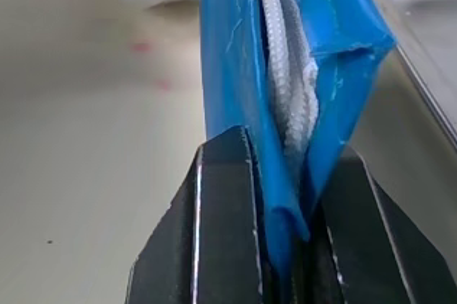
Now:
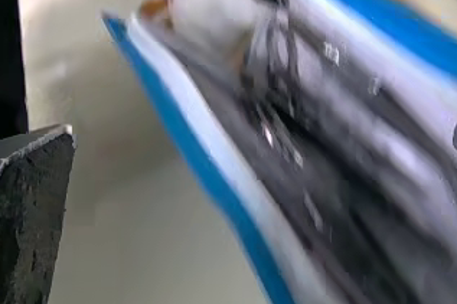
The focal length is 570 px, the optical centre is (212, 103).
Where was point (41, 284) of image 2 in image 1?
on the gripper
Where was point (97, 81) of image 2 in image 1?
out of view
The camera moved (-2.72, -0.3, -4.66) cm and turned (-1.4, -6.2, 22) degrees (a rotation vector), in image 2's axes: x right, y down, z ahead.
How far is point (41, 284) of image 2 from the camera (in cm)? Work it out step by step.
Same point in image 1: it moves with the camera, so can't triangulate
Estimated depth ≈ 8.0 cm
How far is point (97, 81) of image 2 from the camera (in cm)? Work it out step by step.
Same point in image 1: out of view, so can't triangulate
Estimated depth ≈ 34.3 cm
